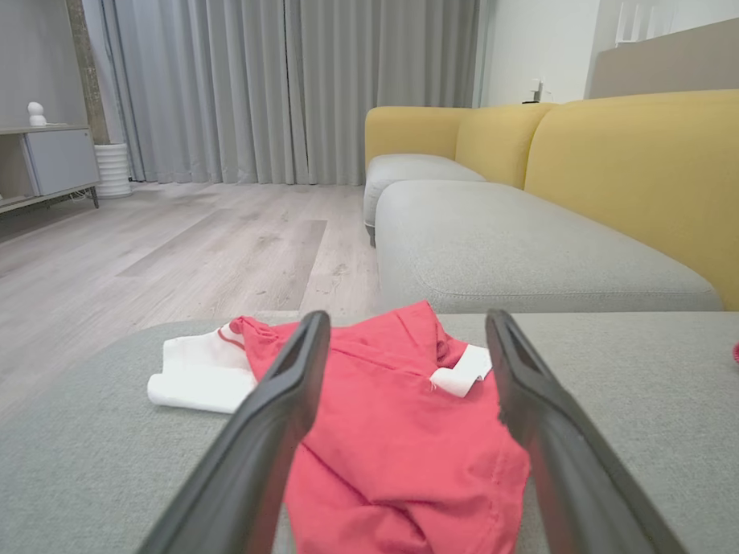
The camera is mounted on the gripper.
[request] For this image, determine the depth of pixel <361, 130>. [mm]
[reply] 3540
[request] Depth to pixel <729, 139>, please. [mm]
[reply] 669
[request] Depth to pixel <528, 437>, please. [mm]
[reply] 78
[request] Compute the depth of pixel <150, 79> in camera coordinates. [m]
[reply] 3.341
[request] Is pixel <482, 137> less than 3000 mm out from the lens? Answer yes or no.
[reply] yes
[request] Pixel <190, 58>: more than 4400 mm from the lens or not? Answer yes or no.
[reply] no
